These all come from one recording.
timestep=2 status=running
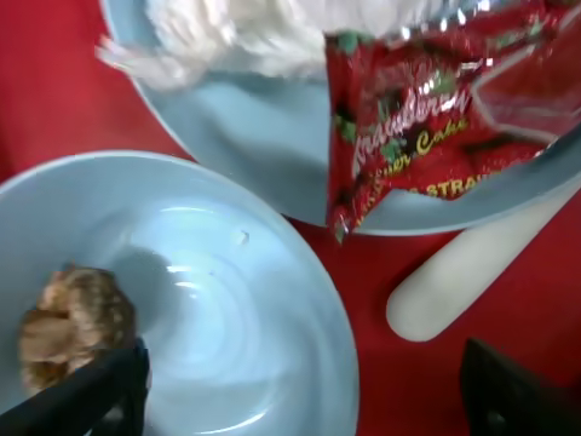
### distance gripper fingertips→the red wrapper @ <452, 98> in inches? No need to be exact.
Around 3in to the red wrapper @ <452, 98>.

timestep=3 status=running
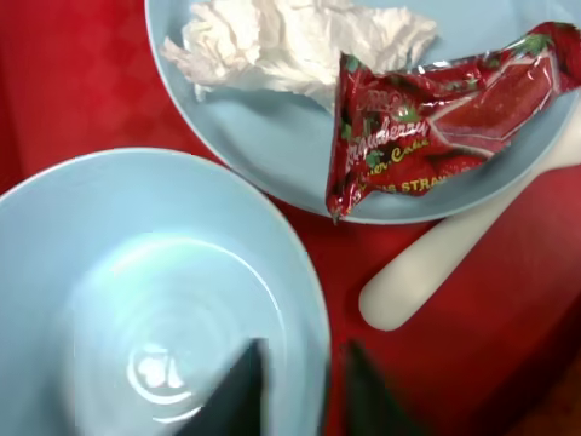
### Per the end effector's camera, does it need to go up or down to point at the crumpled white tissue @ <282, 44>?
The answer is up.

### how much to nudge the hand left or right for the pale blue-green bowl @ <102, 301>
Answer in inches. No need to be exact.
About 3in to the left.

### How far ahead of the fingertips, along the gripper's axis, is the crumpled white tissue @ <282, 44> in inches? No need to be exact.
I'd say 4in.

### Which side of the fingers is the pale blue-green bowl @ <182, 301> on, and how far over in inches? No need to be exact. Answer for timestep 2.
About 2in to the left.

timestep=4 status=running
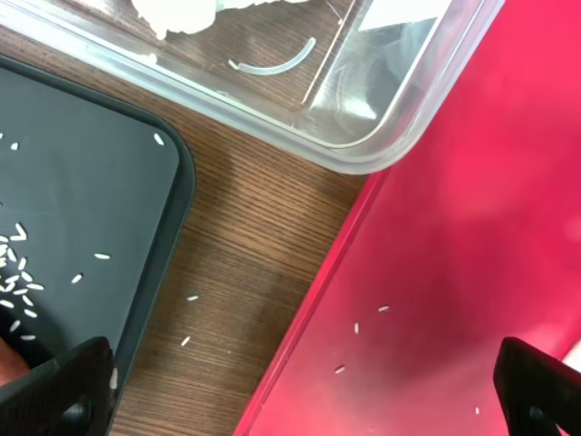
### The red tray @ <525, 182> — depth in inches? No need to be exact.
About 9in from the camera.

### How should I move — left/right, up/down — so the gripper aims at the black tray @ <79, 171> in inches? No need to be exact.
4in to the left and 0in up to line up with the black tray @ <79, 171>.

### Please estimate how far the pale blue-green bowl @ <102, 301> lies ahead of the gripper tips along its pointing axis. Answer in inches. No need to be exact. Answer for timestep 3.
Approximately 2in.

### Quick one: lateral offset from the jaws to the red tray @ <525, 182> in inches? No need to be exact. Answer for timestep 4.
5in to the right to line up with the red tray @ <525, 182>.

